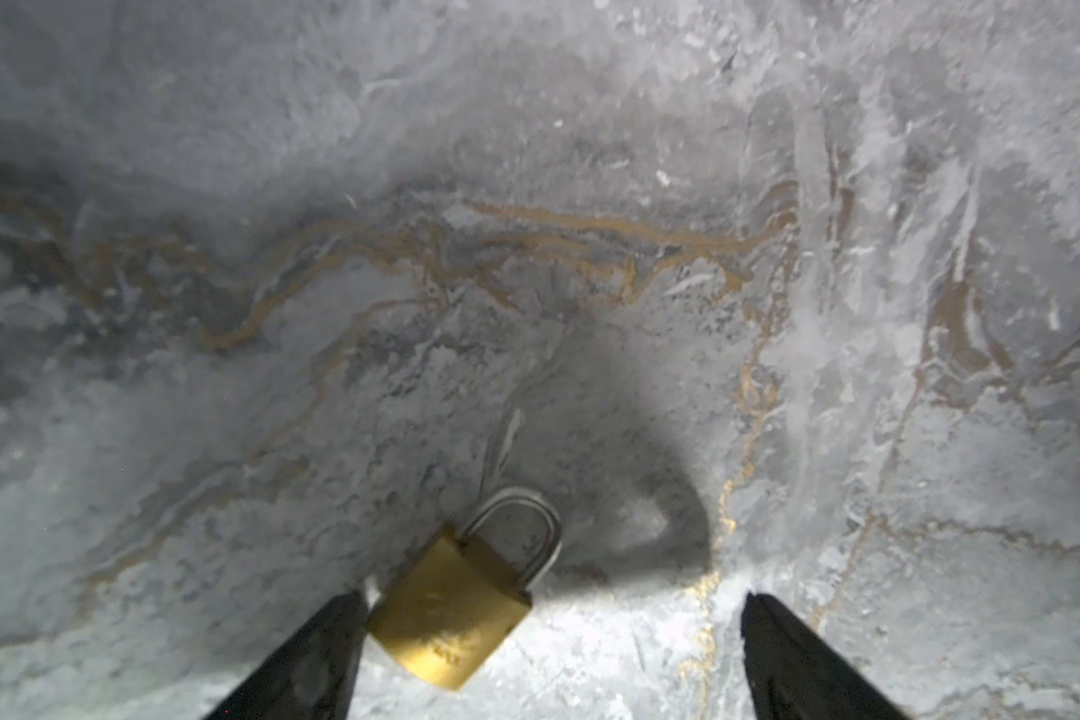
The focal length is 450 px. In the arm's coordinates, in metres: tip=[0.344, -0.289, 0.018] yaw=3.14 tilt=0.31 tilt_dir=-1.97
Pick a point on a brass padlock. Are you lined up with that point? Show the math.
Brass padlock: at (447, 614)
Going straight down, the gripper lands at: (548, 601)
Offset right in the picture ~ -0.022 m
Offset up in the picture ~ 0.007 m (as if seen from straight overhead; perspective puts the point's pixel below the landing spot)
Picture right, in the arm's axes = (cos(yaw), sin(yaw)) = (cos(3.14), sin(3.14)) = (-1.000, 0.002)
Picture up, in the arm's axes = (-sin(yaw), cos(yaw)) = (-0.002, -1.000)
Move = offset right * picture right + offset up * picture up = -0.022 * (-1.000, 0.002) + 0.007 * (-0.002, -1.000) = (0.022, -0.007) m
New position = tip + move = (0.344, -0.289) + (0.022, -0.007) = (0.366, -0.296) m
Length of the move = sqrt(0.022**2 + (-0.007)**2) = 0.023 m
Lined up (within 0.02 m)? 0.023 >= 0.02, so no
